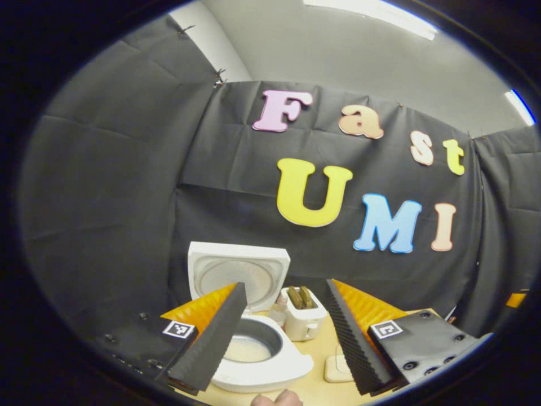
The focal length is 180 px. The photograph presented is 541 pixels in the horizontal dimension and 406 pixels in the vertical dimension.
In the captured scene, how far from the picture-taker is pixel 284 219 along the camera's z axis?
85.4 centimetres

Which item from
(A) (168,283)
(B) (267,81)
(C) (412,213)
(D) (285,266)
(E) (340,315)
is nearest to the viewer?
(E) (340,315)

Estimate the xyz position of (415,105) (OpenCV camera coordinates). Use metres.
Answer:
(2.001, -1.618, 1.544)

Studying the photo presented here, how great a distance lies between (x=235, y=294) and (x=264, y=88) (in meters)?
1.314

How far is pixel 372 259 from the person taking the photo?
766 mm

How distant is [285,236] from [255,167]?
0.421 meters

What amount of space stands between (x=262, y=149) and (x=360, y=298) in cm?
91.7

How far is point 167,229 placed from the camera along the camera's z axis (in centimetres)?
84.5

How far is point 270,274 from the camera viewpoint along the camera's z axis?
445 millimetres

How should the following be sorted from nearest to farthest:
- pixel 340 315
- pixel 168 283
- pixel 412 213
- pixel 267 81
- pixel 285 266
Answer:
pixel 340 315, pixel 285 266, pixel 412 213, pixel 168 283, pixel 267 81

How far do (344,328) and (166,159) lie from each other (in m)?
0.992

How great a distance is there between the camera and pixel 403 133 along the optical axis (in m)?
0.790

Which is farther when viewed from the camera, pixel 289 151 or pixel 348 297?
pixel 289 151

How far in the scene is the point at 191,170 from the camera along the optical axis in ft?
3.083

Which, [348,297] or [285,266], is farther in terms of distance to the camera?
[285,266]

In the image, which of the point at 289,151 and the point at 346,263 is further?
the point at 289,151

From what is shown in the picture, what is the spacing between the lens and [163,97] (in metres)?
0.632

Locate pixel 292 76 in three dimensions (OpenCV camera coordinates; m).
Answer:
(0.274, -2.126, 2.033)

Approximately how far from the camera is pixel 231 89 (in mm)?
1041

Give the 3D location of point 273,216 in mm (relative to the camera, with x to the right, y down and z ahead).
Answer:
(12, 76, 863)

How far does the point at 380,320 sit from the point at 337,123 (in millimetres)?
1051

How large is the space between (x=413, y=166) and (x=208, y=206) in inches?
45.99

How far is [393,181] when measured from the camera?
30.83 inches
